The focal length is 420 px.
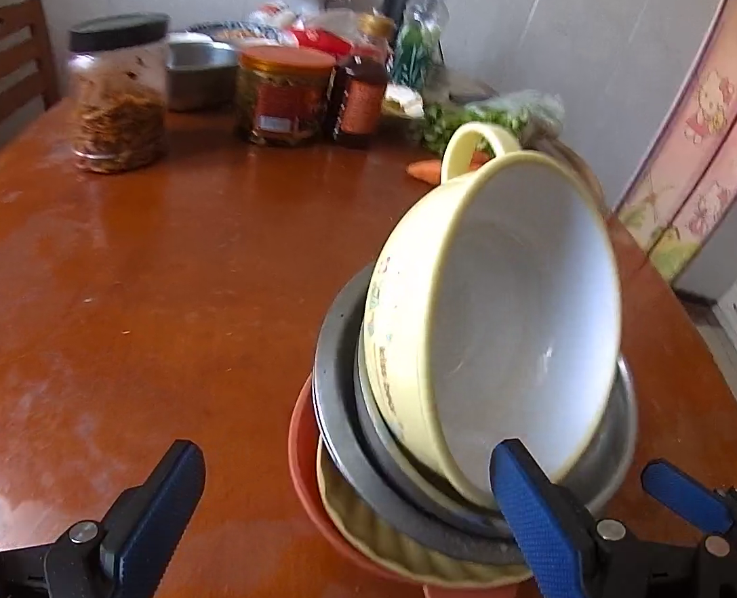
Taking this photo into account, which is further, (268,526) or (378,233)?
(378,233)

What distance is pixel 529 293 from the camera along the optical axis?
161 mm

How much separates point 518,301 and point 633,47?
154.3cm

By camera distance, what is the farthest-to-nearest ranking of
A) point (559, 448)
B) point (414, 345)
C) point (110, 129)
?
point (110, 129), point (559, 448), point (414, 345)

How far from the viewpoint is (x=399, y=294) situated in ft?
0.346

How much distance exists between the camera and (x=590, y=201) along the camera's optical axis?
139 millimetres

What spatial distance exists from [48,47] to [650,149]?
2.176 m

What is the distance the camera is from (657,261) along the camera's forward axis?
188.9 cm

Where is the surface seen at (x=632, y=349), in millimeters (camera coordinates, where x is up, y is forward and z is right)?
(-43, 336, 252)

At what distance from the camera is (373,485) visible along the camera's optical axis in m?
0.124

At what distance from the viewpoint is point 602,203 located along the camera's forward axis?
1.991 feet

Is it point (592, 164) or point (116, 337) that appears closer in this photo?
point (116, 337)

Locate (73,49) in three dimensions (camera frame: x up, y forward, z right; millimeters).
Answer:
(217, 235, -241)

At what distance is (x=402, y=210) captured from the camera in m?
0.379

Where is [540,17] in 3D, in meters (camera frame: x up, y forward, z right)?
(0.879, 0.987, 0.535)

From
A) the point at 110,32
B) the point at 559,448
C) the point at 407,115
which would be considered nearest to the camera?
the point at 559,448

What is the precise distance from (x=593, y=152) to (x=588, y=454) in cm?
160.3

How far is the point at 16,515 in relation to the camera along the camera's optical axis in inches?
4.71

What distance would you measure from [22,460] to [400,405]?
0.187m

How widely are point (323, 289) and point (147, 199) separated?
0.171 meters

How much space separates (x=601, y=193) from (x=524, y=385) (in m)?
0.770

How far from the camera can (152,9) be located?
81.7 centimetres

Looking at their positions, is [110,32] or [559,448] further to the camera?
[110,32]
